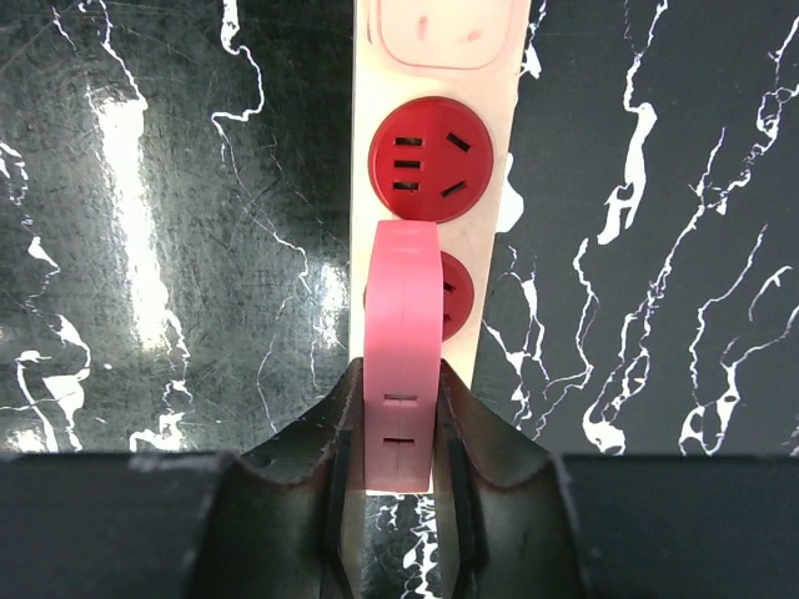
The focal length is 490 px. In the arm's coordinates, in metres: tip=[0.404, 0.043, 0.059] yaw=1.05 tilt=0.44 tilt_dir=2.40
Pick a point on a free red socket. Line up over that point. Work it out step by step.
Free red socket: at (431, 152)
Going straight down, the gripper lands at: (398, 368)
Gap right in the picture: about 0.011 m
Gap up in the picture: about 0.061 m
Picture right, in the arm's axes = (cos(yaw), sin(yaw)) = (cos(1.05), sin(1.05)) = (0.498, 0.867)
Picture up, in the arm's axes = (-sin(yaw), cos(yaw)) = (-0.867, 0.498)
Move = gap right * picture right + gap up * picture up = 0.011 * (0.498, 0.867) + 0.061 * (-0.867, 0.498) = (-0.047, 0.040) m
Target = tip + move = (0.404, 0.043) + (-0.047, 0.040) = (0.357, 0.083) m
Distance to move = sqrt((-0.047)^2 + 0.040^2) = 0.062 m
Lined up before the move (within 0.02 m)? 0.062 >= 0.02, so no
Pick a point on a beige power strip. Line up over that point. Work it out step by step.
Beige power strip: at (451, 49)
Going straight down, the gripper lands at: (398, 368)
Gap right in the picture: about 0.016 m
Gap up in the picture: about 0.086 m
Picture right, in the arm's axes = (cos(yaw), sin(yaw)) = (cos(1.05), sin(1.05)) = (0.498, 0.867)
Picture up, in the arm's axes = (-sin(yaw), cos(yaw)) = (-0.867, 0.498)
Move = gap right * picture right + gap up * picture up = 0.016 * (0.498, 0.867) + 0.086 * (-0.867, 0.498) = (-0.067, 0.057) m
Target = tip + move = (0.404, 0.043) + (-0.067, 0.057) = (0.337, 0.100) m
Distance to move = sqrt((-0.067)^2 + 0.057^2) = 0.088 m
Lined up before the move (within 0.02 m)? 0.088 >= 0.02, so no
